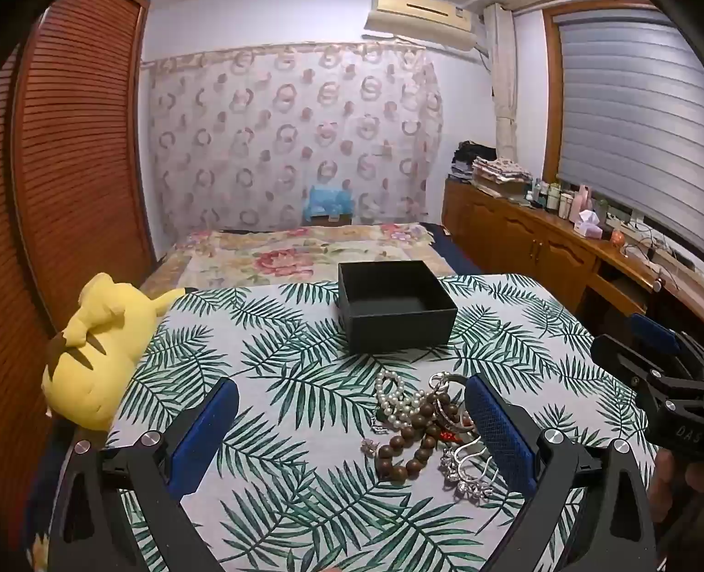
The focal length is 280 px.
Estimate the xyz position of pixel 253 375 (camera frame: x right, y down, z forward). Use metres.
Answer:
(-0.110, 0.099, 0.290)

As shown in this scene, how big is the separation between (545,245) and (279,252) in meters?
1.387

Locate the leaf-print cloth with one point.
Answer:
[280, 354]

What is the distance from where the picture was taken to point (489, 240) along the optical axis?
1747mm

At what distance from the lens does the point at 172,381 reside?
0.269 meters

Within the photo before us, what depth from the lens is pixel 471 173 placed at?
1.928m

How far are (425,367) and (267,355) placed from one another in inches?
7.38

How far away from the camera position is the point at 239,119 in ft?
5.571

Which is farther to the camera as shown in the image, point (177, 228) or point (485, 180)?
point (177, 228)

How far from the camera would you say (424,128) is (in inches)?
76.85

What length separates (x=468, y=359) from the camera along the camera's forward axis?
31.9 centimetres

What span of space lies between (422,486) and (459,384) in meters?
0.130

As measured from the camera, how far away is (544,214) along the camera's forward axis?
1.378 m

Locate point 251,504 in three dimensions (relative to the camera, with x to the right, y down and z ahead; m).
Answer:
(-0.082, 0.175, 0.166)

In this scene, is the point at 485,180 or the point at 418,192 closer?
the point at 485,180

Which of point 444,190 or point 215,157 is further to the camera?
point 444,190

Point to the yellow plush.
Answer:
[101, 349]

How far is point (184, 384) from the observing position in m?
0.266

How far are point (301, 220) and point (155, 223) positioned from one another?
4.182 feet
